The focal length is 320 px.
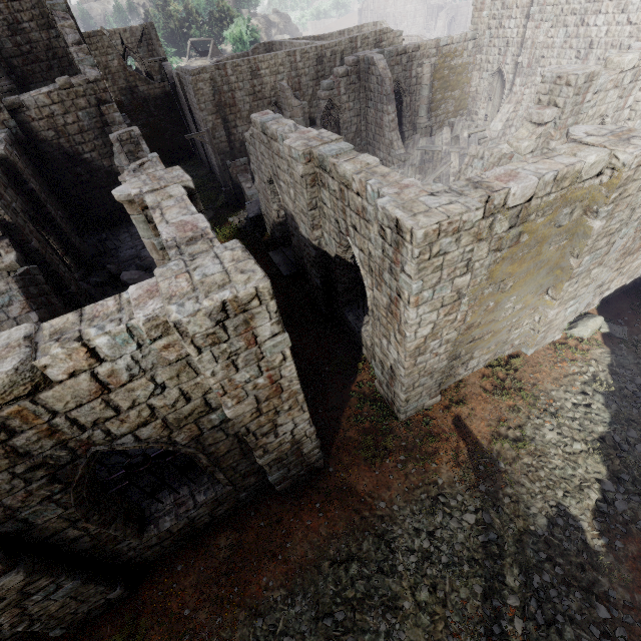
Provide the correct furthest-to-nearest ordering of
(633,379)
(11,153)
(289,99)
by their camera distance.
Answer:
(289,99)
(11,153)
(633,379)

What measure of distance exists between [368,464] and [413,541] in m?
1.92

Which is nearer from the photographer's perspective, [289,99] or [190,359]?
[190,359]

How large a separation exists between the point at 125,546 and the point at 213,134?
950 inches

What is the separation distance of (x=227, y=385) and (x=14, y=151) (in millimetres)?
16541

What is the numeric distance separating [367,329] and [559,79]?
11.0 m

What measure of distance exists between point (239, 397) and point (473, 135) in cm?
2185

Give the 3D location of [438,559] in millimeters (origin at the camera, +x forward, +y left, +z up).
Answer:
(6789, -2493, -5060)

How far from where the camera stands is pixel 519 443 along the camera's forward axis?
8070mm

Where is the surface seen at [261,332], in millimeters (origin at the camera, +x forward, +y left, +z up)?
(4555, 833, -164)

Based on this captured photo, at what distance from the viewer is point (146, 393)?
4.60 m

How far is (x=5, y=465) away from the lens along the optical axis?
13.5 ft

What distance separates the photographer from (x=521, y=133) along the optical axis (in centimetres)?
1226

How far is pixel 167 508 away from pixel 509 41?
1245 inches

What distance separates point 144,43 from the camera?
32156mm

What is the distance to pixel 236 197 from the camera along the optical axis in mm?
22969

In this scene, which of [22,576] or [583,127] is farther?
[583,127]

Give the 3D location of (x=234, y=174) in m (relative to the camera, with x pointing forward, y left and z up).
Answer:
(21.39, 5.72, 9.73)

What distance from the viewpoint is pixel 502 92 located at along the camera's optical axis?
77.6ft

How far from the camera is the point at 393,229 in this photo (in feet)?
18.4

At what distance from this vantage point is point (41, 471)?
4.46 metres

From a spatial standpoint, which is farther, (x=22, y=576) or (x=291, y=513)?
(x=291, y=513)

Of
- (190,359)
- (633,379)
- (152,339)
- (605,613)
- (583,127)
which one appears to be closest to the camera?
(152,339)
